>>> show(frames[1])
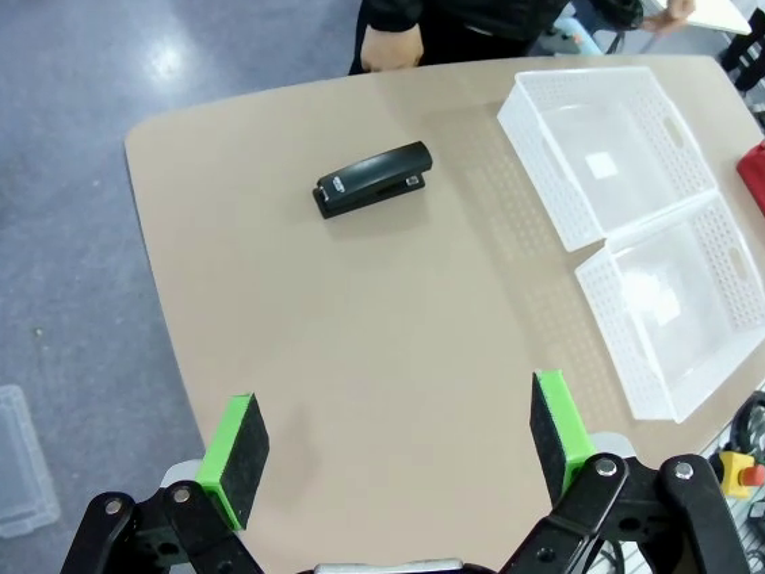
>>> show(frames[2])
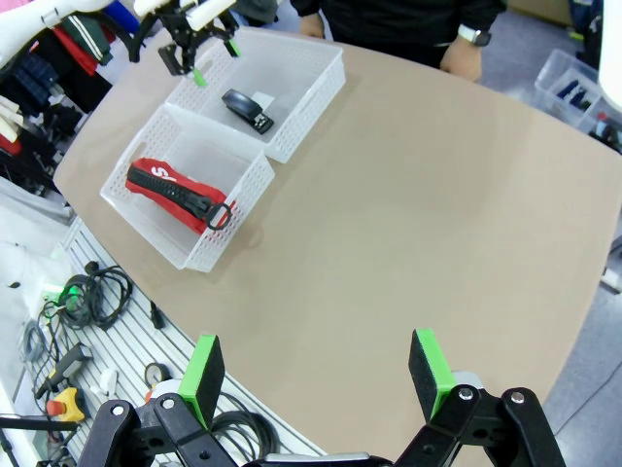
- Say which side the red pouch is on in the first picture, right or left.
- Right
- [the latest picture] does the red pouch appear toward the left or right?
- Left
